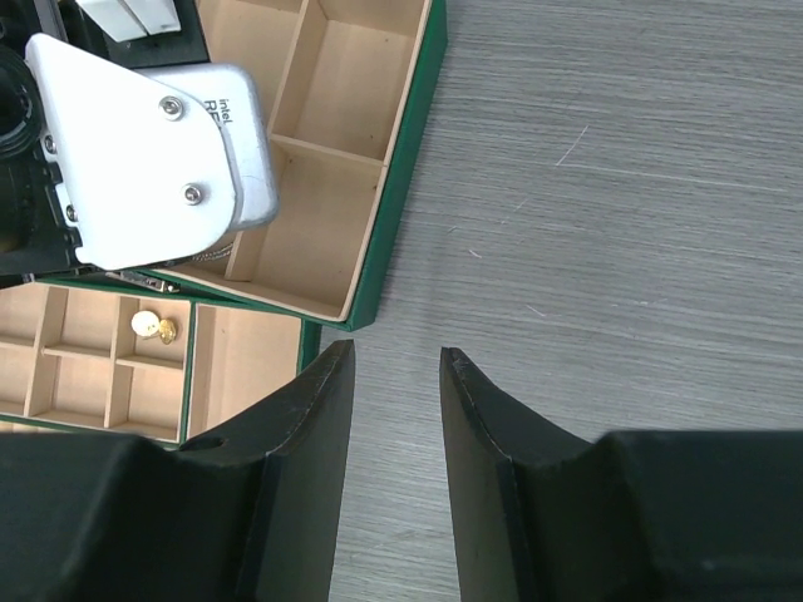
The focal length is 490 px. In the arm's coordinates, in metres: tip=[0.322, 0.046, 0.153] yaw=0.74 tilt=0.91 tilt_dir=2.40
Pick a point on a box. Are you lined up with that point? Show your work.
Box: at (77, 369)
Spot straight below the gripper: (425, 338)
Error right in the image ≈ -0.218 m
Error up in the image ≈ -0.022 m
Image right, in the arm's axes = (cos(yaw), sin(yaw)) = (cos(0.74), sin(0.74)) = (0.738, 0.674)
Image up, in the arm's axes = (-sin(yaw), cos(yaw)) = (-0.674, 0.738)
Move = error right × image right + error up × image up = -0.218 × (0.738, 0.674) + (-0.022) × (-0.674, 0.738) = (-0.146, -0.163) m
New position = tip + move = (0.322, 0.046) + (-0.146, -0.163) = (0.176, -0.117) m
Length of the move = √((-0.146)² + (-0.163)²) = 0.219 m
Lined up (within 0.02 m)? 0.219 ≥ 0.02, so no
